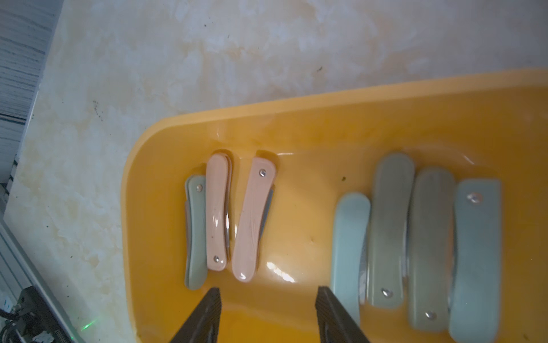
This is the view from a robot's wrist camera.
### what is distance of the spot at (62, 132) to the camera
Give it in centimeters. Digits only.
25.7

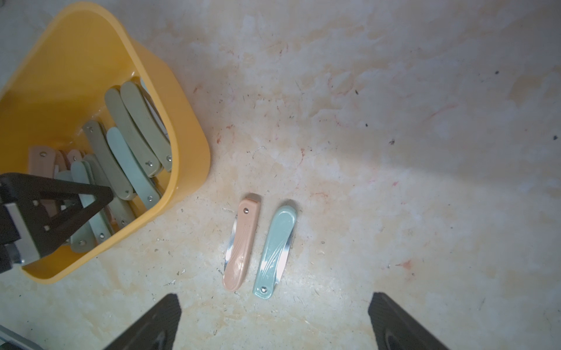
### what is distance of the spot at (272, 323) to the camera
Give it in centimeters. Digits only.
21.7

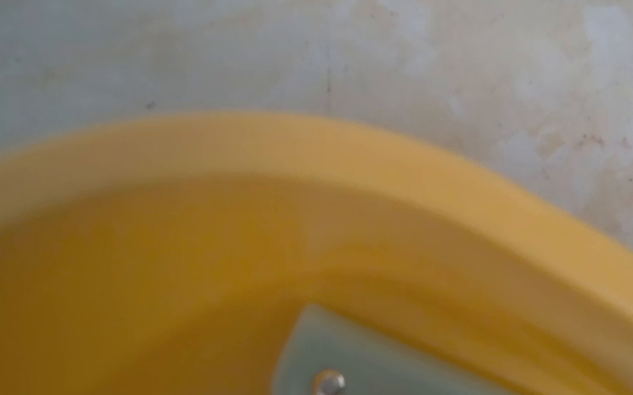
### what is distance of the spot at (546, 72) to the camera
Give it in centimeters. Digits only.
8.5

